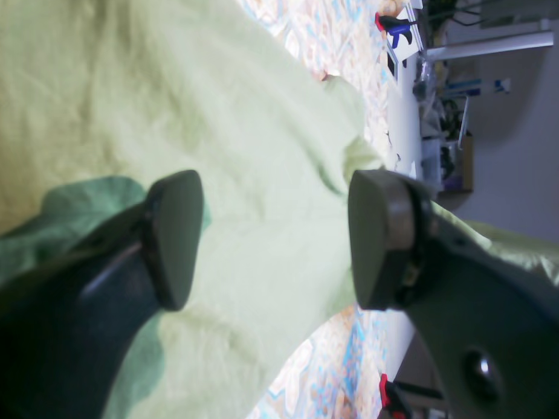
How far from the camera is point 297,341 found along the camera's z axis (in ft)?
0.917

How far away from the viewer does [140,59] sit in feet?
0.521

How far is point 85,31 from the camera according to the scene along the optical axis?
0.458 ft

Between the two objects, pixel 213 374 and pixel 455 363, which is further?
pixel 213 374

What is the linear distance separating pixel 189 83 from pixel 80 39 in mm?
55

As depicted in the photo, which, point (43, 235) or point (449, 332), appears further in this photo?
point (43, 235)

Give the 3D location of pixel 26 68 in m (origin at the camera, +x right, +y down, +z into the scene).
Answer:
(-0.093, -0.052, 0.123)

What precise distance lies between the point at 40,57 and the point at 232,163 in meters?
0.114

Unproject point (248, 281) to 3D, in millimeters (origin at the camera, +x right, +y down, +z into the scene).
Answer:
(-23, 52, 237)

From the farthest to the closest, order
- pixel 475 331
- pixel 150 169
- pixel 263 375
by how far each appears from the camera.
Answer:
pixel 263 375, pixel 150 169, pixel 475 331

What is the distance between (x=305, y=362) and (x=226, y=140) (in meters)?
0.225

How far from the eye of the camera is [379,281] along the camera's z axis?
83 millimetres

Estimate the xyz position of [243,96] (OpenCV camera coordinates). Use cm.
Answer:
(-2.5, -7.8, 22.9)

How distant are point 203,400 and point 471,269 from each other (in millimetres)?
178

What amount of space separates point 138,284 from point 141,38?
5.12 inches

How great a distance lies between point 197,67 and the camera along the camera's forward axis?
18.8 cm

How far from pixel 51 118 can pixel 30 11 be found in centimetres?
3.9

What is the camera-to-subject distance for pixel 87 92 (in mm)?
141

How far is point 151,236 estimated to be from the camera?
0.080 metres

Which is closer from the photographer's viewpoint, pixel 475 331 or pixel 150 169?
pixel 475 331

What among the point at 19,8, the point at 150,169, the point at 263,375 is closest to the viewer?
the point at 19,8

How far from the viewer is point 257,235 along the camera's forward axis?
24.4cm

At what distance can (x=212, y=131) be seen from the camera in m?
0.201
